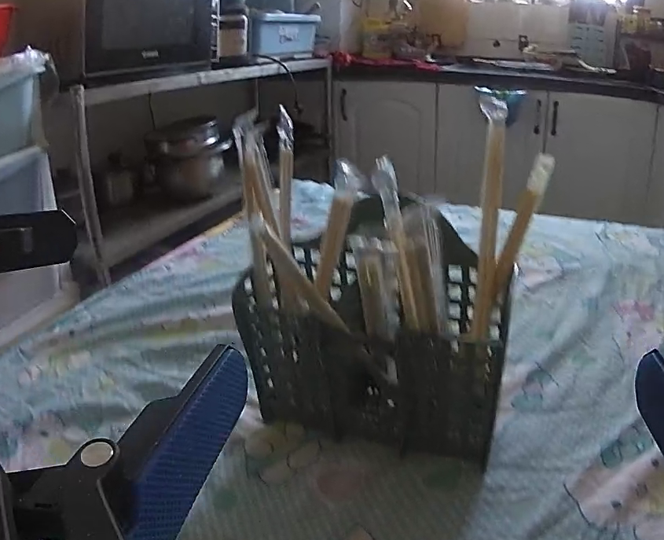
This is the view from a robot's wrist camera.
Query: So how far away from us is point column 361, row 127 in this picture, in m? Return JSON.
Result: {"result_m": 1.85}
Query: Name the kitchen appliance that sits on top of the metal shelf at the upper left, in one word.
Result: Microwave
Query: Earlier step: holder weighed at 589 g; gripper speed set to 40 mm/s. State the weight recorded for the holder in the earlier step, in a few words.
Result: 589 g
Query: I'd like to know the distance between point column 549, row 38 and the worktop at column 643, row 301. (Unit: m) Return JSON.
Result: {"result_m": 1.87}
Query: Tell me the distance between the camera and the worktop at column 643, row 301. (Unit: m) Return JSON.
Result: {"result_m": 0.44}
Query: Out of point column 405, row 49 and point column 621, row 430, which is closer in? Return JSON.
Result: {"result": "point column 621, row 430"}
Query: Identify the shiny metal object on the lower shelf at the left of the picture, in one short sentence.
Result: It is a metal cooking pot with a lid.
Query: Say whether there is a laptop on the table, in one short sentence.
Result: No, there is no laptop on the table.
